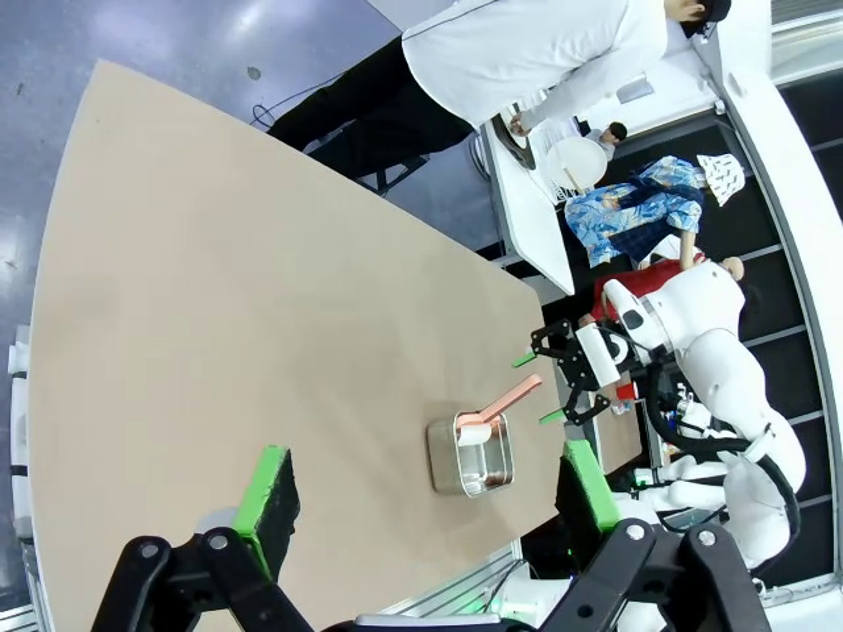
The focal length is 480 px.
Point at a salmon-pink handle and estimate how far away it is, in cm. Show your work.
Location: (534, 381)
Edges: (480, 419), (539, 377)
Span in pixels = √((539 - 480)² + (419 - 377)²) = 72 px
Real span ≈ 10.7 cm
Depth = focal length · real span / span in pixels = 480 · 10.7 / 72 = 71.3 cm
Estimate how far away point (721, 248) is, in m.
4.11
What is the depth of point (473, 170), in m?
3.48
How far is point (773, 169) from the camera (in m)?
3.57
